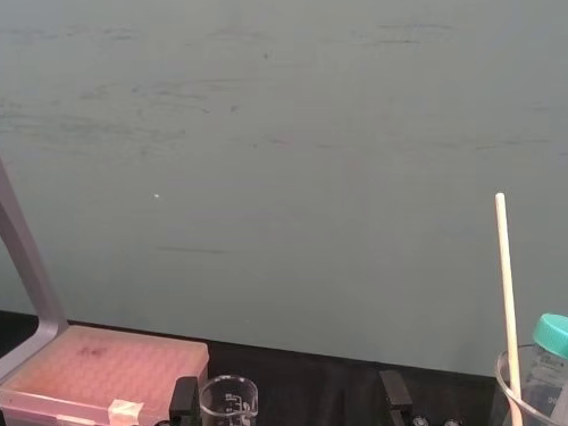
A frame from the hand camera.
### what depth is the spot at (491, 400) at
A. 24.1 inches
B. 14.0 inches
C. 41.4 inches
B

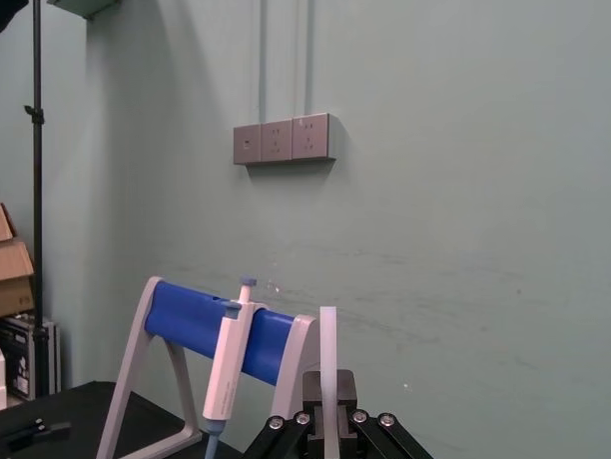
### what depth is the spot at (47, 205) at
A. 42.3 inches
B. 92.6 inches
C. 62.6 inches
C

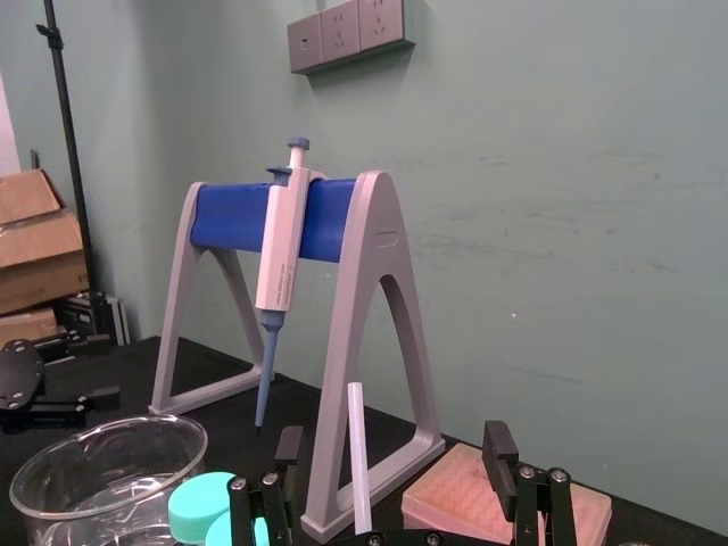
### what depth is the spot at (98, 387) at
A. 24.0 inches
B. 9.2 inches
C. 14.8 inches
A

